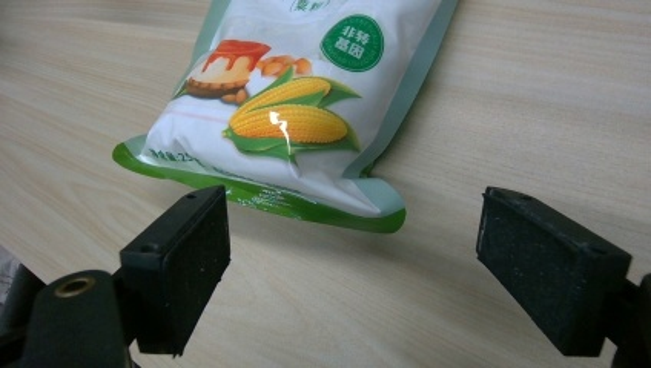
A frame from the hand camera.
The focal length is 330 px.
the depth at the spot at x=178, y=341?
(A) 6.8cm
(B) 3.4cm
A

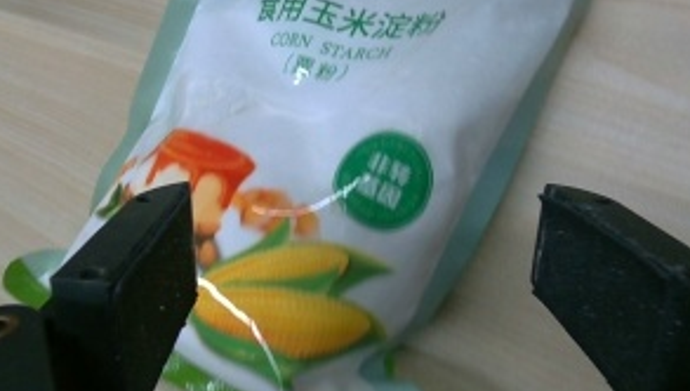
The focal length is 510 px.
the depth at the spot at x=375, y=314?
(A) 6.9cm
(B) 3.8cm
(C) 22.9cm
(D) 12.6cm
D

